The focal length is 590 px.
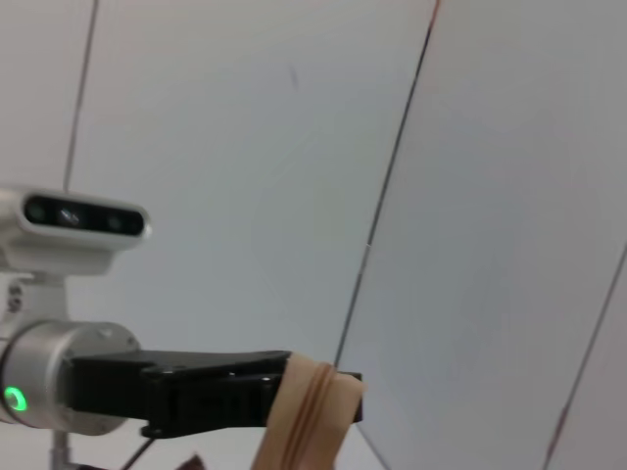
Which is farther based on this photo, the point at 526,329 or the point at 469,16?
the point at 469,16

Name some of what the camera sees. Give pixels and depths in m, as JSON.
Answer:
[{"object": "tan strip", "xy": [309, 416], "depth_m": 0.228}]

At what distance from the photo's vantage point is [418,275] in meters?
0.75

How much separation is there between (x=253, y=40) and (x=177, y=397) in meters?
0.57

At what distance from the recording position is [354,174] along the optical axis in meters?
0.81

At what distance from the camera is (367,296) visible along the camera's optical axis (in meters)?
0.85

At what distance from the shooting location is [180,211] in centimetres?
75.4

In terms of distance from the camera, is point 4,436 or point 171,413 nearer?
point 171,413

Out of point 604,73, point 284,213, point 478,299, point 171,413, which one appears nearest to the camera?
point 171,413

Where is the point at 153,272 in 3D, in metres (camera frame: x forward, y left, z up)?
(0.768, 0.215, -0.047)

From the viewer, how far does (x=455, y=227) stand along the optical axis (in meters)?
0.70

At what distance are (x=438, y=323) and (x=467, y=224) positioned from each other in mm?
122

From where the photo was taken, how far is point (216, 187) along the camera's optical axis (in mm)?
759

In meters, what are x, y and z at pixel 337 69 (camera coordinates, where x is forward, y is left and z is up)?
(0.761, -0.022, 0.214)

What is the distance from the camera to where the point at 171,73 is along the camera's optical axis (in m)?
0.70

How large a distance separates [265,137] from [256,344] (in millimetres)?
294

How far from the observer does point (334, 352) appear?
89.1cm

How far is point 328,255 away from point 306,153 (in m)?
0.15
